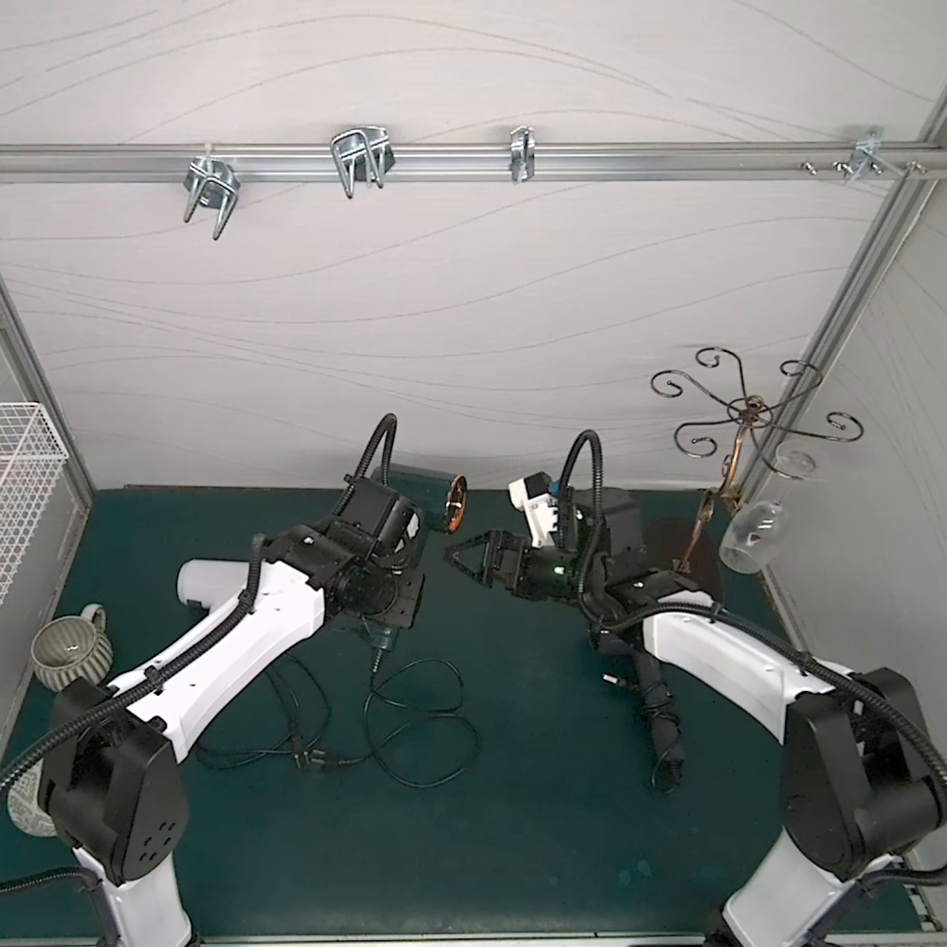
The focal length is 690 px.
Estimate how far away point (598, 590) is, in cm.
70.7
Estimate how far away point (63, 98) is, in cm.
80.2
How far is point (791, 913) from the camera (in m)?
0.582
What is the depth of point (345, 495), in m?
0.679
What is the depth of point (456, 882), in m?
0.825
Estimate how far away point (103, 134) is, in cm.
82.4
